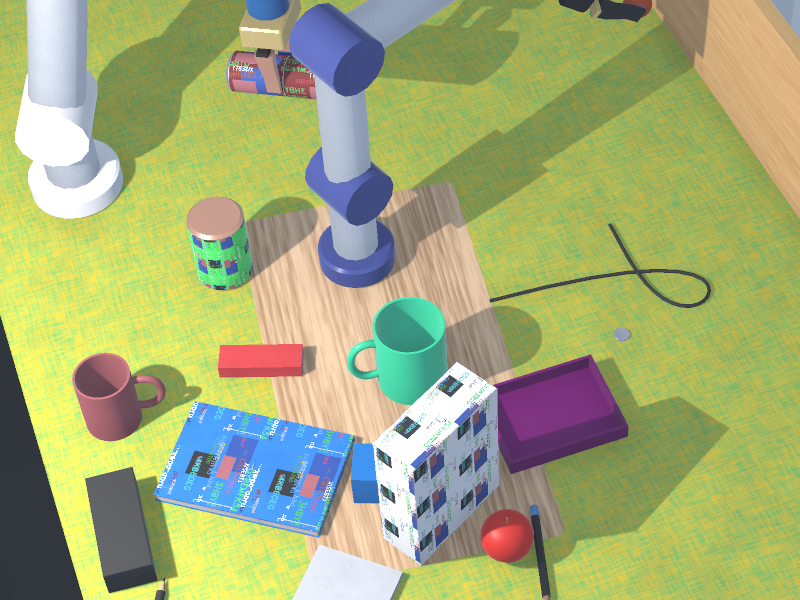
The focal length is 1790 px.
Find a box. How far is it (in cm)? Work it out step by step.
Pixel: (438, 462)
Edges: (381, 519), (497, 403)
Size in the image = √((497 − 381)² + (519 − 403)²) = 164 px
Actual size ≈ 19.7 cm
Depth = focal length × actual size ÷ size in the image = 1790 × 19.7 ÷ 164 = 215.0 cm
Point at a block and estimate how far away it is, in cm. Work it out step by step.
Pixel: (120, 530)
Edges: (108, 473), (132, 586)
Size in the image = √((132 − 108)² + (586 − 473)²) = 116 px
Actual size ≈ 14.3 cm
Depth = focal length × actual size ÷ size in the image = 1790 × 14.3 ÷ 116 = 220.7 cm
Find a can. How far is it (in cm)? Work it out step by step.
Pixel: (219, 243)
Edges: (210, 198), (230, 289)
Size in the image = √((230 − 210)² + (289 − 198)²) = 93 px
Actual size ≈ 12.5 cm
Depth = focal length × actual size ÷ size in the image = 1790 × 12.5 ÷ 93 = 240.6 cm
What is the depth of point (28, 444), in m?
2.979
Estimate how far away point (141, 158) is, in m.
2.516
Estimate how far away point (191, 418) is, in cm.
221.5
